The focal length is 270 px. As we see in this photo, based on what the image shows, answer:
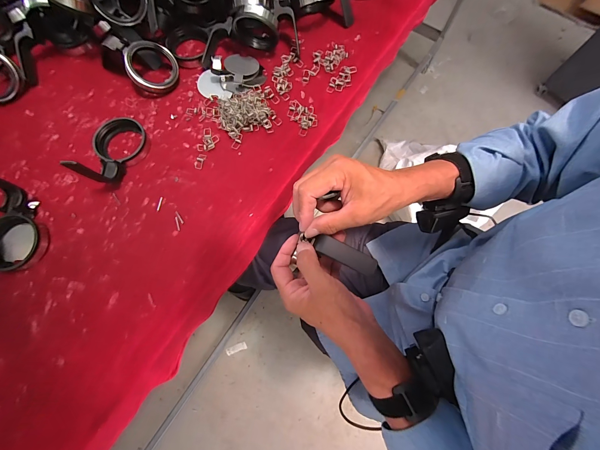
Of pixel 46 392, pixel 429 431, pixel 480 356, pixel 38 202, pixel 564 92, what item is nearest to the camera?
pixel 480 356

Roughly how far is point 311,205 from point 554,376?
220 mm

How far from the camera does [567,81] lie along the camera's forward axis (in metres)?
1.152

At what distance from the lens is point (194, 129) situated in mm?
410

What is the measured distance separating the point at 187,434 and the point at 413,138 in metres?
1.412

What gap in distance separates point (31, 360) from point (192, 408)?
719mm

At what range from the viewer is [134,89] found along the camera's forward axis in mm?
423

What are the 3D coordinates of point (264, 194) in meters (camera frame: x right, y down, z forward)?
(-0.051, -0.044, 0.385)

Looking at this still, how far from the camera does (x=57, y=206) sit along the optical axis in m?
0.372

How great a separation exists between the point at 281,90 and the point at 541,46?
1.599m

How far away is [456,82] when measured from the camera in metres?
1.253

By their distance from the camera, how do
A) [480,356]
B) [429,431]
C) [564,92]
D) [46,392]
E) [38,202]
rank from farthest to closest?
[564,92], [38,202], [46,392], [429,431], [480,356]

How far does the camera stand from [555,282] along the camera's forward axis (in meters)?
0.212

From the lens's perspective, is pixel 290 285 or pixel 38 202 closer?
pixel 290 285

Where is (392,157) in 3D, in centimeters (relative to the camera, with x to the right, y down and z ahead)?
(39.2, -28.6, 113.1)

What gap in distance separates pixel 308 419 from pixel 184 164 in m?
0.913

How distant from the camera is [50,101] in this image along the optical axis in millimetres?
413

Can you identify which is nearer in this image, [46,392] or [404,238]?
[46,392]

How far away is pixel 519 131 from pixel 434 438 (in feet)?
1.161

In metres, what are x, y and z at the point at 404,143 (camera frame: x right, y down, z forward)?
(0.447, -0.348, 1.146)

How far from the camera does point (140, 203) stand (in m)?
0.375

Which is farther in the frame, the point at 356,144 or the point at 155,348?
the point at 356,144

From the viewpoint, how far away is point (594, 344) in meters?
0.166
